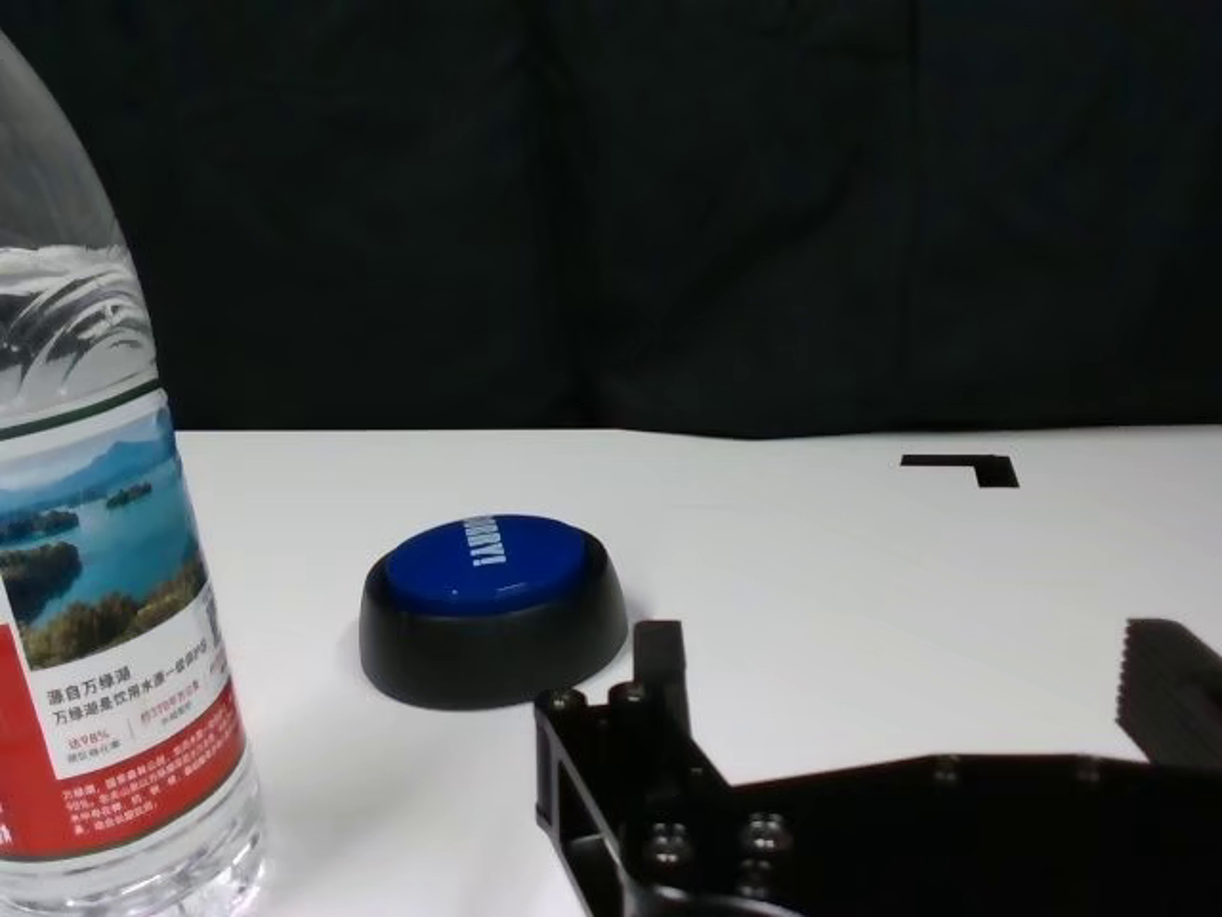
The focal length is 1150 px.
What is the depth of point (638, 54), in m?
0.52
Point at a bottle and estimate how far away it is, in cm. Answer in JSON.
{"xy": [128, 788], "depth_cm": 23.7}
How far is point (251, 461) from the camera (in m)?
0.59
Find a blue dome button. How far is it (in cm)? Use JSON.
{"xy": [485, 564], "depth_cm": 35.7}
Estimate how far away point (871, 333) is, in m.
0.54
